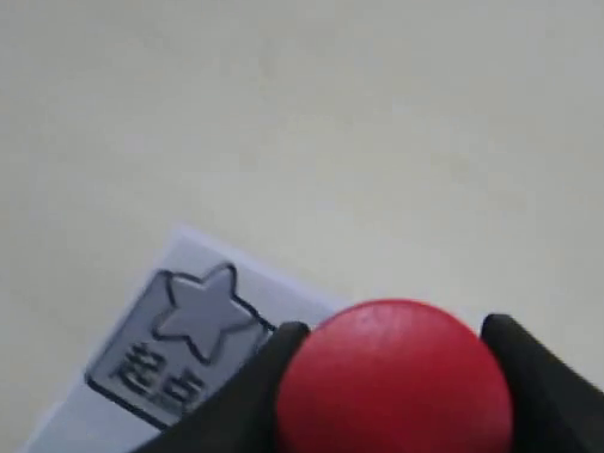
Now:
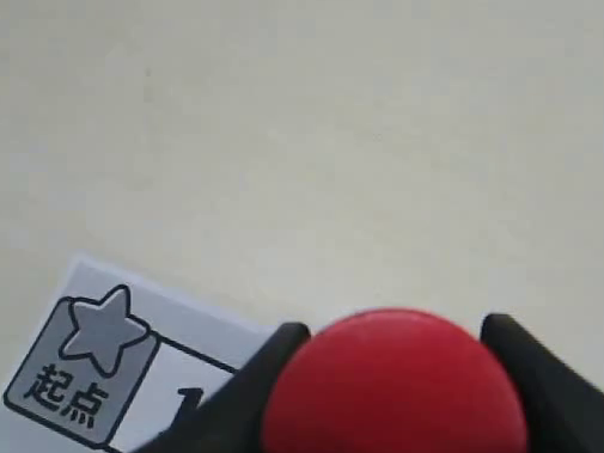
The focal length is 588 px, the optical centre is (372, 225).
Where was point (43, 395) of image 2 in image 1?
[131, 376]
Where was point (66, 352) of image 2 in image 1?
[160, 331]
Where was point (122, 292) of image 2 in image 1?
[228, 272]
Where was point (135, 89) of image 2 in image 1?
[251, 47]
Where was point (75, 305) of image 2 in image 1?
[174, 280]
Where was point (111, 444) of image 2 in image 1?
hidden
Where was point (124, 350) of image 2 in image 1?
[226, 336]
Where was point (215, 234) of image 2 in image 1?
[333, 218]
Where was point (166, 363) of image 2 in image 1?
hidden
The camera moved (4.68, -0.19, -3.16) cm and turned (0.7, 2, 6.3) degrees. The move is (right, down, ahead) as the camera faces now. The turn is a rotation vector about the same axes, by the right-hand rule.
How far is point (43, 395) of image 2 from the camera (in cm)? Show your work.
In image 1: (131, 376)
Lens distortion: small
With the camera's turn undone = (131, 376) rotated by (-0.7, -2, -6.3) degrees = (125, 413)
Disparity in x = 125 - 43 = 82 px
Pixels from centre = 125 - 372 = -247 px
Depth = (focal length * move right - pixels from centre * move ahead) / disparity = (588 * 4.68 - (-247) * (-3.16)) / 82 = (2751.84 - 780.52) / 82 = 1971.32 / 82 = 24.0 cm
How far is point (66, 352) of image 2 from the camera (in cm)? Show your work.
In image 1: (160, 331)
Lens distortion: small
With the camera's turn undone = (160, 331) rotated by (-0.7, -2, -6.3) degrees = (150, 364)
Disparity in x = 150 - 66 = 84 px
Pixels from centre = 150 - 372 = -222 px
Depth = (focal length * move right - pixels from centre * move ahead) / disparity = (588 * 4.68 - (-222) * (-3.16)) / 84 = (2751.84 - 701.52) / 84 = 2050.32 / 84 = 24.4 cm
